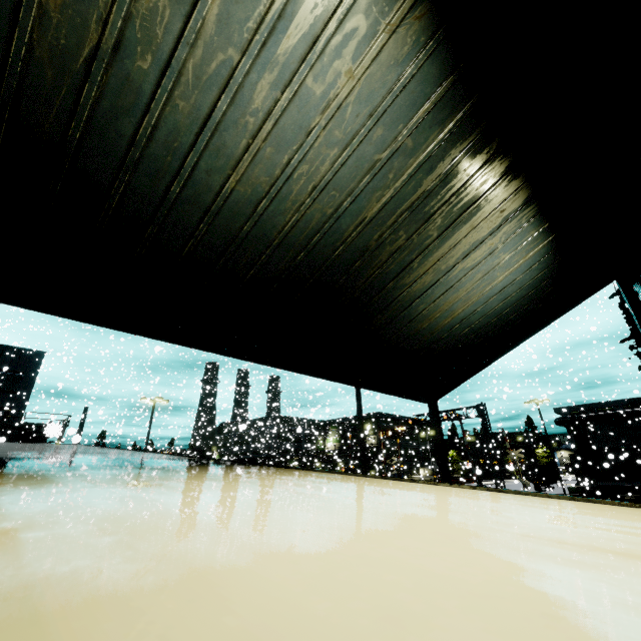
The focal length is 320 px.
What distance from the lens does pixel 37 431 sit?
3148 centimetres

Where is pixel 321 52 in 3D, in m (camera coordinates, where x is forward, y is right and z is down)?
(3.18, 0.00, -2.65)

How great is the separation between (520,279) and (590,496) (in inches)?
1332

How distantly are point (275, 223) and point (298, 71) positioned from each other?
5.56ft

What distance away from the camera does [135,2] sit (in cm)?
258

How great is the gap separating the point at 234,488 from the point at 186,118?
3415 mm

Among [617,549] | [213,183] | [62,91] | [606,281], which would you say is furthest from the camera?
[606,281]

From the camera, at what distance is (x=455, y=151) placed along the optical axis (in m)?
4.41

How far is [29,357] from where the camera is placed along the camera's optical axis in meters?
31.4

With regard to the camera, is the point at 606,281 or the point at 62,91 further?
the point at 606,281

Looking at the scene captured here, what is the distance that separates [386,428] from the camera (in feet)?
234

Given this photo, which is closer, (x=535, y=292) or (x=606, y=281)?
(x=535, y=292)

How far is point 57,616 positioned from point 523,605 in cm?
76

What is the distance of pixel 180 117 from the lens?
321cm

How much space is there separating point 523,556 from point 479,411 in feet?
117

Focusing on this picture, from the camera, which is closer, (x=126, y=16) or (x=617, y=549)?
(x=617, y=549)

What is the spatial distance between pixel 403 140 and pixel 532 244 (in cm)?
405

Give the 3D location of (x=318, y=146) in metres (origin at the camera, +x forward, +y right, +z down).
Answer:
(3.82, -0.02, -2.07)

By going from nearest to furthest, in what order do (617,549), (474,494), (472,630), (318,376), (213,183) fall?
(472,630), (617,549), (474,494), (213,183), (318,376)

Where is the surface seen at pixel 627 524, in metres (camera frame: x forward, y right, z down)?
(1.32, 1.26, 0.84)

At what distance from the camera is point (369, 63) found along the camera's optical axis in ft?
11.0

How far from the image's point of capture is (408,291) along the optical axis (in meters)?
6.31

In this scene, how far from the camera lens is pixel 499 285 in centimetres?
714
